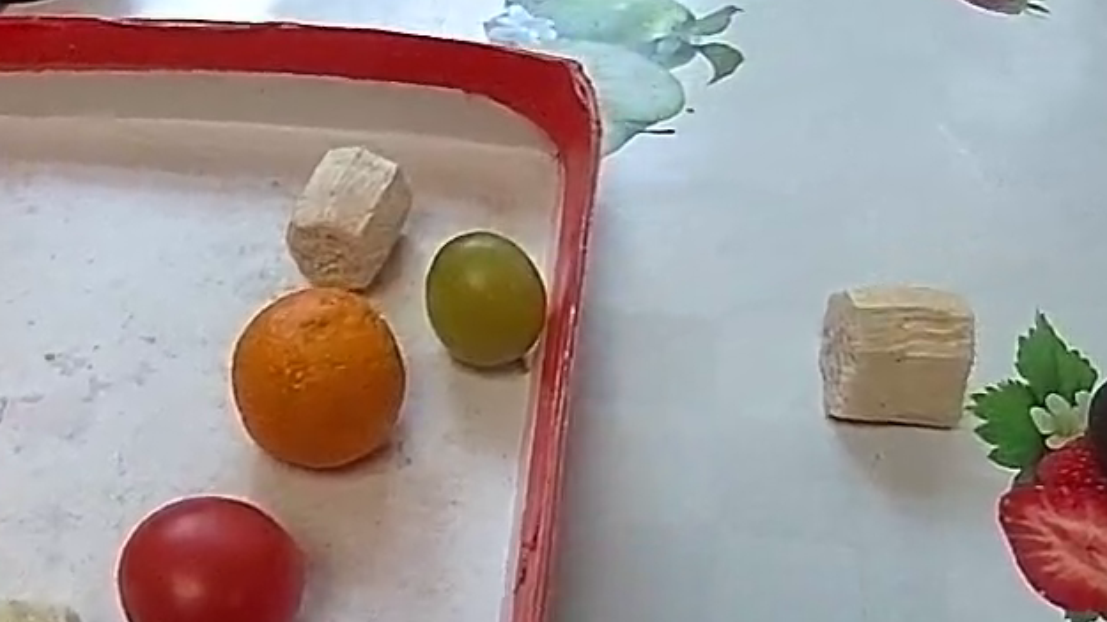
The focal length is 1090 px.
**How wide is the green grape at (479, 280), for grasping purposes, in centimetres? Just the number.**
2.5

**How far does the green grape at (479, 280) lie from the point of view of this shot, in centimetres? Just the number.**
22.1

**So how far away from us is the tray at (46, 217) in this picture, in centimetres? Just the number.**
25.0

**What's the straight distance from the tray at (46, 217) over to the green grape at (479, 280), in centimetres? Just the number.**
12.1

